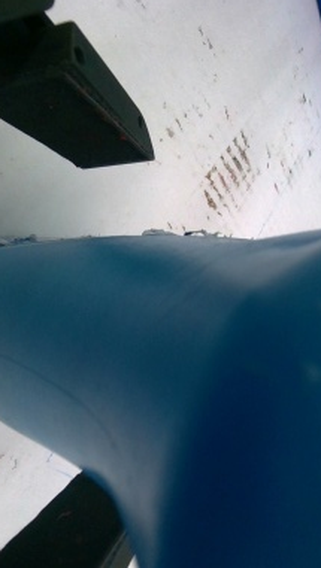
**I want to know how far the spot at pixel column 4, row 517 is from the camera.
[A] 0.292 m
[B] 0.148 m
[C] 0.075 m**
B

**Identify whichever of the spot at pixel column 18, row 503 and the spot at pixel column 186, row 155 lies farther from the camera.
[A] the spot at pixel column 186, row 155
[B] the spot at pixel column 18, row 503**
A

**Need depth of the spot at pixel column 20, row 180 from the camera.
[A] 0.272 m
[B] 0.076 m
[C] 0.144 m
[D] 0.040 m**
C

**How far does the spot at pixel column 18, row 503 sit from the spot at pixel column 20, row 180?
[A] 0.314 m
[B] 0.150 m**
B

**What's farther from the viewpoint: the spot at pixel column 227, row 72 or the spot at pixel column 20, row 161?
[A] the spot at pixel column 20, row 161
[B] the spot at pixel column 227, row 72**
B

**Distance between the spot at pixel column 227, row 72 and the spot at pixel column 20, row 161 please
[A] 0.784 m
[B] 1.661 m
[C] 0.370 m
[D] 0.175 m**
D

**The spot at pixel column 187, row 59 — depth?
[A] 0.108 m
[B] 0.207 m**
B

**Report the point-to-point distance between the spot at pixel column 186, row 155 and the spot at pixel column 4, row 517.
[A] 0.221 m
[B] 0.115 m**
A

